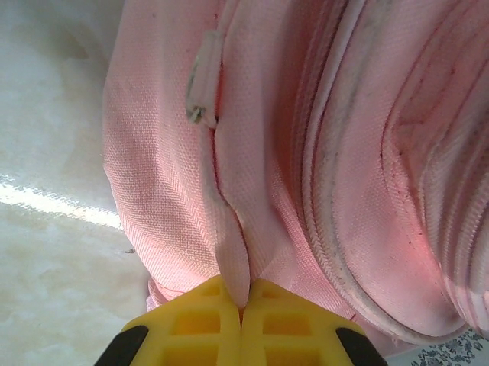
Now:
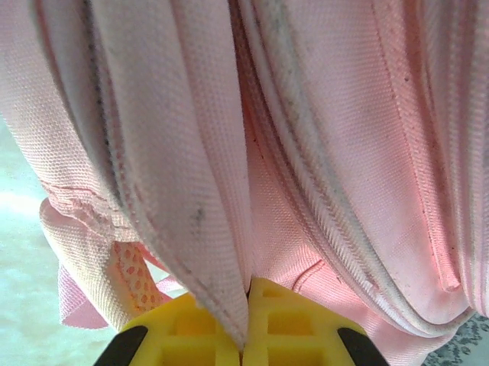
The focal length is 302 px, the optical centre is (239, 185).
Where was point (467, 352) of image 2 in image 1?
[480, 348]
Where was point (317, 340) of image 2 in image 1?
on the gripper
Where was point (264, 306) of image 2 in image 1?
on the gripper
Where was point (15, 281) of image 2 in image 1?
[71, 300]
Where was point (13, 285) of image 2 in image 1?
[69, 303]
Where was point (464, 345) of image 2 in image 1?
[477, 341]
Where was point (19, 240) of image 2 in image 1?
[77, 261]
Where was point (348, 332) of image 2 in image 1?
on the gripper
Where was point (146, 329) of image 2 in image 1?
on the gripper
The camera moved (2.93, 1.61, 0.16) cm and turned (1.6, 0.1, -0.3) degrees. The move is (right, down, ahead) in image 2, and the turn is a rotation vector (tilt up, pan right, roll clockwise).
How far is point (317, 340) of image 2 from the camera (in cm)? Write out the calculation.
In image 1: it moves with the camera, so can't triangulate
Depth ~ 6.0 cm
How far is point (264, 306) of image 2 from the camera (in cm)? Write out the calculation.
In image 1: it moves with the camera, so can't triangulate
Depth ~ 7.3 cm
